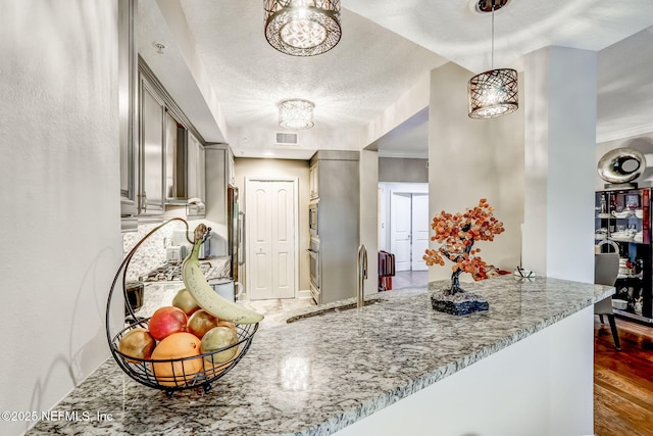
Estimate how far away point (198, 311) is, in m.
0.590
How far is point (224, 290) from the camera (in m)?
1.450
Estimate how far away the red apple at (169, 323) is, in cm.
64.2
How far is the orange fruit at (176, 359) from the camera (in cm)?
58.3
